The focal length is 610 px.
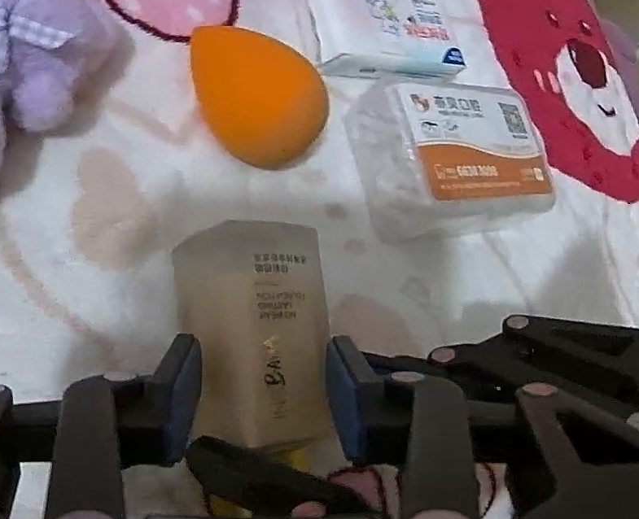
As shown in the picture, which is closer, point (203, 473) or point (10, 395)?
point (10, 395)

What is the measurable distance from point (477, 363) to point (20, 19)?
6.06 inches

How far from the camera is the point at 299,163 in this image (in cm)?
21.7

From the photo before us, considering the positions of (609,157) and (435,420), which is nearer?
(435,420)

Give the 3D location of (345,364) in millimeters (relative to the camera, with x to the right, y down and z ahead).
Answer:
(6, 24, 135)

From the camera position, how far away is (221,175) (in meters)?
0.197

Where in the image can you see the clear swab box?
(457,159)

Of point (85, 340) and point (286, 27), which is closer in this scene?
point (85, 340)

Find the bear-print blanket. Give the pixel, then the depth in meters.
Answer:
(90, 212), 0.167 meters

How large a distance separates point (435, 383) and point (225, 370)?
62mm

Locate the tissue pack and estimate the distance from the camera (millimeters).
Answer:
(383, 29), 239 millimeters

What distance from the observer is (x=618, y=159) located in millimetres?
365

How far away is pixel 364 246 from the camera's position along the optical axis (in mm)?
224

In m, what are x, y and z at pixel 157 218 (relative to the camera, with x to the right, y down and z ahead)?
(-0.049, -0.012, 0.180)

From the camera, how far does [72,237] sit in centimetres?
16.2

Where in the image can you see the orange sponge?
(257, 94)

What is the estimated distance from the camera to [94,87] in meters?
0.177

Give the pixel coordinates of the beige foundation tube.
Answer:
[253,342]

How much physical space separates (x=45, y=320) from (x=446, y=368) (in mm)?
111

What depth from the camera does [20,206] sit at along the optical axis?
0.509ft

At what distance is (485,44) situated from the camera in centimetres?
30.6

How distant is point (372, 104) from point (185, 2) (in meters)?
0.080
